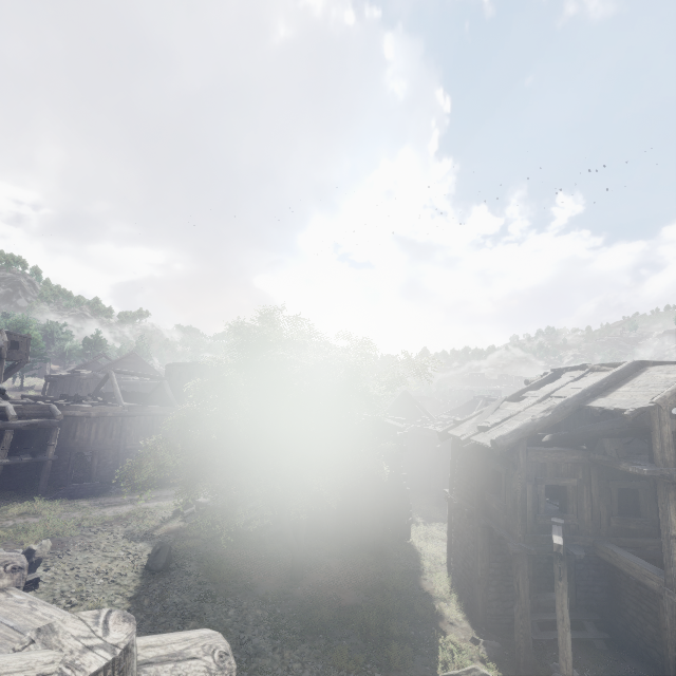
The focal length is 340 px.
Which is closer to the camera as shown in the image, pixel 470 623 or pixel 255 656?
pixel 255 656

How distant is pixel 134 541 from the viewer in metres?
16.1

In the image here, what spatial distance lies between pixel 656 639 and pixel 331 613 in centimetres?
1056

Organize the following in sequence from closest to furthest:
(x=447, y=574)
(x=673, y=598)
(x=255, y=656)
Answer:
(x=673, y=598), (x=255, y=656), (x=447, y=574)

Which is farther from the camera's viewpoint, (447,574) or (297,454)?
(447,574)

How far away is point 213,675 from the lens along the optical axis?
219 centimetres

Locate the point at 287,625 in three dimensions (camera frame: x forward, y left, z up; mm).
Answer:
(11375, 1688, -9687)

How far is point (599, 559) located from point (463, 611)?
18.1 ft

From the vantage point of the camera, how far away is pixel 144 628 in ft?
34.6

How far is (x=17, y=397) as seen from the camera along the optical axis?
45344 mm

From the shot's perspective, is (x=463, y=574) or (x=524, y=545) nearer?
(x=524, y=545)

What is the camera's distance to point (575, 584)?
12.6m

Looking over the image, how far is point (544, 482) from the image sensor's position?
10969 mm

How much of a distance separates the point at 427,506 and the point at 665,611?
1982cm

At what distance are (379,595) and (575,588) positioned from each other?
732 centimetres

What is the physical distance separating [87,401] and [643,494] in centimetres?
3532

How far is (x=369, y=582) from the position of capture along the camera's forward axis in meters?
14.7

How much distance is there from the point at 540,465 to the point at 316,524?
514 inches

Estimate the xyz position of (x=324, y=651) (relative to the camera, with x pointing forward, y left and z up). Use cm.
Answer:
(1030, 40, -955)

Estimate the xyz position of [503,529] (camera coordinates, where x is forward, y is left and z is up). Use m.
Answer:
(11.62, -5.68, -6.59)

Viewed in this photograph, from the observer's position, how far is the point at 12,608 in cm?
247

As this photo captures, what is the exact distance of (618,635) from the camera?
12.2 metres

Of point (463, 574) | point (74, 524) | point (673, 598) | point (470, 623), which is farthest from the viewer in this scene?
point (74, 524)
